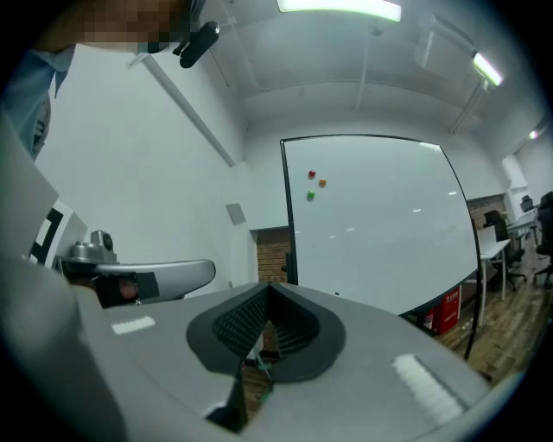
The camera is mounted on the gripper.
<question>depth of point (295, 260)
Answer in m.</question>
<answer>0.451</answer>
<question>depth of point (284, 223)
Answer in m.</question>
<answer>1.255</answer>
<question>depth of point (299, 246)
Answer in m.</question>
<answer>0.465</answer>
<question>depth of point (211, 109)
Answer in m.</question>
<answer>0.911</answer>
